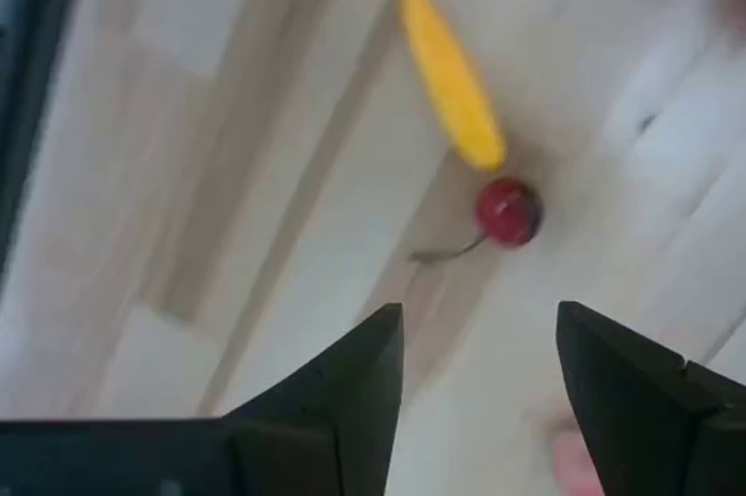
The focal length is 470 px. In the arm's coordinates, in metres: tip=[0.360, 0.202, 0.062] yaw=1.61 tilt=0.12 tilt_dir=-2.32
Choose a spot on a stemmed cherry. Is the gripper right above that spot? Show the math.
Stemmed cherry: pixel (508, 212)
Where the gripper would land: (481, 237)
Gap right in the picture ~ 0.009 m
Gap up in the picture ~ 0.015 m
Picture right, in the arm's axes = (cos(yaw), sin(yaw)) = (cos(1.61), sin(1.61)) = (-0.039, 0.999)
Picture up, in the arm's axes = (-sin(yaw), cos(yaw)) = (-0.999, -0.039)
Move = gap right * picture right + gap up * picture up = 0.009 * (-0.039, 0.999) + 0.015 * (-0.999, -0.039) = (-0.015, 0.008) m
Target = tip + move = (0.360, 0.202) + (-0.015, 0.008) = (0.345, 0.210) m
Distance to move = sqrt((-0.015)**2 + 0.008**2) = 0.017 m
Lined up (within 0.02 m)? 0.017 < 0.02, so yes
